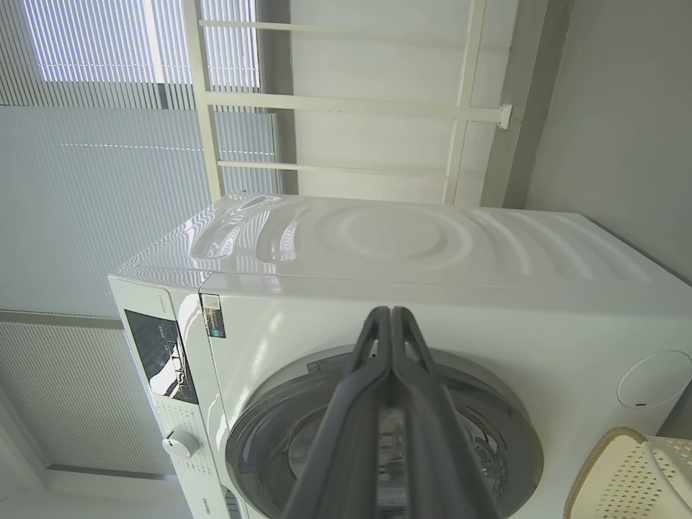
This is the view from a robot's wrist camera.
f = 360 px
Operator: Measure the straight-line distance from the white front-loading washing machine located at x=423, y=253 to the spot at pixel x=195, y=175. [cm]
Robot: approximately 86.1 centimeters
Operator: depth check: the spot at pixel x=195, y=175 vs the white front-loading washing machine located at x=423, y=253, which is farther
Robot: the spot at pixel x=195, y=175
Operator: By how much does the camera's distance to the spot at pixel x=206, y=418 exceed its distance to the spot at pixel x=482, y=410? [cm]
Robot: approximately 11.6 centimeters
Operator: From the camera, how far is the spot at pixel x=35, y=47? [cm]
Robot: approximately 99.8 centimeters
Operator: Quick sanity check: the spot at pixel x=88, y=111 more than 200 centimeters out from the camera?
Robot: no
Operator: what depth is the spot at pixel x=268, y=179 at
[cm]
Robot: approximately 105.9 centimeters
